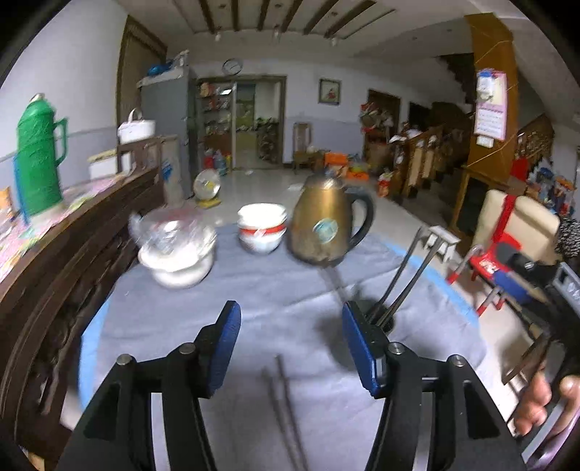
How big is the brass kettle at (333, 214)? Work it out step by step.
True span ≈ 20.7 cm
Edge pixels: (313, 264), (345, 185)
Apparent span = √((345 − 313)² + (264 − 185)²) = 85 px
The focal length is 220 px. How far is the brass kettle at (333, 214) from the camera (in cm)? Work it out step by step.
Depth = focal length × true span / apparent span = 220 × 20.7 / 85 = 53.6 cm
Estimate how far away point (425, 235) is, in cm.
212.6
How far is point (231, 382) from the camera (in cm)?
28.5
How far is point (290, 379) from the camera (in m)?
0.30
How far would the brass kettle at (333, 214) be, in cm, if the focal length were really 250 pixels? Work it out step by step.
Depth = focal length × true span / apparent span = 250 × 20.7 / 85 = 60.9 cm
